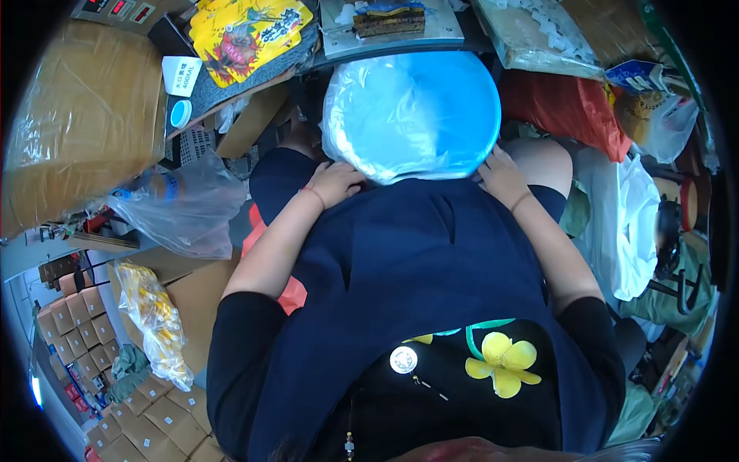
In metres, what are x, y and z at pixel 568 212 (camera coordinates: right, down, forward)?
(0.783, -0.074, 0.657)

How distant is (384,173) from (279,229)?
0.243 metres

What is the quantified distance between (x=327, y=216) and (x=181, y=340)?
823 millimetres

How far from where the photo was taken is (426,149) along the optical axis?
71.5 cm

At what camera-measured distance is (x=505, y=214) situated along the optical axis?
0.371 metres

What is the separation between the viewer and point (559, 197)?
16.09 inches

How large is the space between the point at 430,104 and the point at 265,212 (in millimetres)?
532

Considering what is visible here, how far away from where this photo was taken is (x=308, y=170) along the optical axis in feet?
1.671

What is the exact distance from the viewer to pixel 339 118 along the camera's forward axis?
46.0 centimetres

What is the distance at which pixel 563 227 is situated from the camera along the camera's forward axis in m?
0.683

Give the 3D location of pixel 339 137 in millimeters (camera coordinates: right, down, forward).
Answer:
(-49, -198, 474)

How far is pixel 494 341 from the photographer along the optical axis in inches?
7.30

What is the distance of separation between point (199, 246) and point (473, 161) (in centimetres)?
82.3

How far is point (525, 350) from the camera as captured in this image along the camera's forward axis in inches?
6.58

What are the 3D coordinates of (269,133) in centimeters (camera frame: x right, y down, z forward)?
(-42.1, -44.0, 94.5)

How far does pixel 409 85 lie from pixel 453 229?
1.749 ft

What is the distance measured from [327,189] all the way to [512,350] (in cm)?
39.7

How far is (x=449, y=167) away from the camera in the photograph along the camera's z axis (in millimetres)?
456
